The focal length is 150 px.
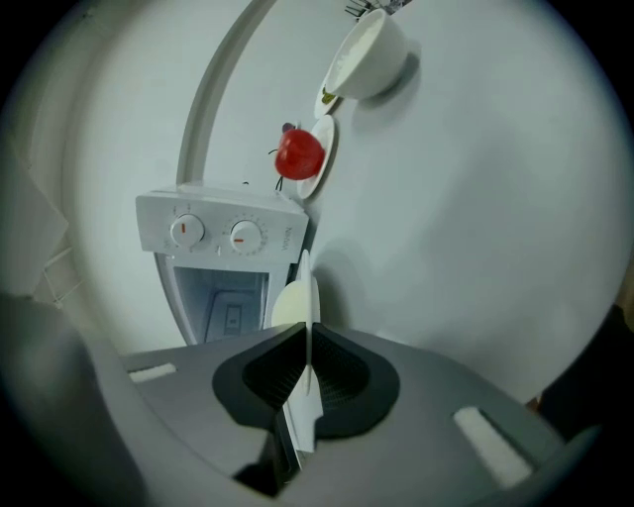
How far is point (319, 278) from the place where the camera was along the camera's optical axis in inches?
7.70

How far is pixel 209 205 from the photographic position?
15.4 cm

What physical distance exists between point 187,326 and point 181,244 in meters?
0.241

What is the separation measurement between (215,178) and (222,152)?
209 millimetres

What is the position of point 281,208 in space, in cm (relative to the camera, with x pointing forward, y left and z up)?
(19.9, 4.8, 5.9)

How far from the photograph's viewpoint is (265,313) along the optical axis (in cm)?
31.5

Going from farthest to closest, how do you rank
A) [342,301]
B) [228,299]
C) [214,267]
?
[228,299] → [214,267] → [342,301]

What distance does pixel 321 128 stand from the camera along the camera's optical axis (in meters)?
0.213

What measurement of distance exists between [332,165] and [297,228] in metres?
0.100

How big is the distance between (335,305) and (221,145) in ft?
4.484

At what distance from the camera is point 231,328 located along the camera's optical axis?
0.421 m

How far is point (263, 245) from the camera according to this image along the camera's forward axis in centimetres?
20.1

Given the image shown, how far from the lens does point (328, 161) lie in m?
0.201

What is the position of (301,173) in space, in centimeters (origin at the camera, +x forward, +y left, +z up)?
(20.8, 2.2, 11.5)

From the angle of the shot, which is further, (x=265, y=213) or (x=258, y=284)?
(x=258, y=284)

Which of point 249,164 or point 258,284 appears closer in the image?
point 258,284

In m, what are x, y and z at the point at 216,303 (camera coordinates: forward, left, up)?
(0.466, 0.361, -0.190)

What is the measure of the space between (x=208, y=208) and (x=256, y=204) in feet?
0.195

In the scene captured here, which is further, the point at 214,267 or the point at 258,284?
the point at 258,284

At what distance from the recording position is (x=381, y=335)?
0.097m

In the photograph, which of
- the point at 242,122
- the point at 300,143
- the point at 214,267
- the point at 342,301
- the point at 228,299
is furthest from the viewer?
the point at 242,122

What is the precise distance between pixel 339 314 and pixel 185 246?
0.654 ft

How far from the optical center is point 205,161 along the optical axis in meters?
0.902
